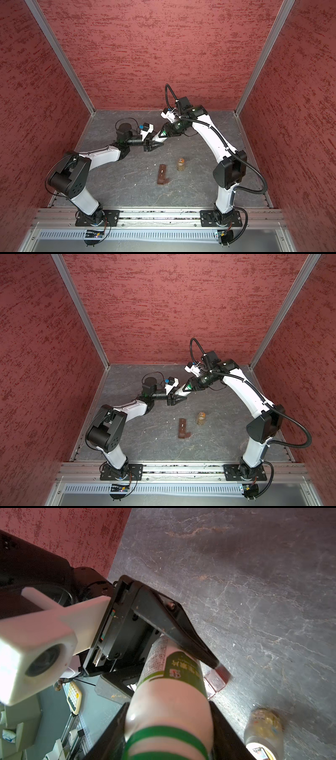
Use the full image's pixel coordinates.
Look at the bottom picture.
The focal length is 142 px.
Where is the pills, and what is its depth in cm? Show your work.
Pixel: (266, 718)
Endpoints: (244, 734), (283, 734)
Size in the image = 283 - 244 = 39 px
True size ≈ 5.9 cm
Depth = focal length * true size / size in the image = 142 * 5.9 / 39 = 21.5 cm
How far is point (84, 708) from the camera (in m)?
0.720
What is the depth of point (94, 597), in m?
0.158
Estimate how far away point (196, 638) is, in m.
0.129
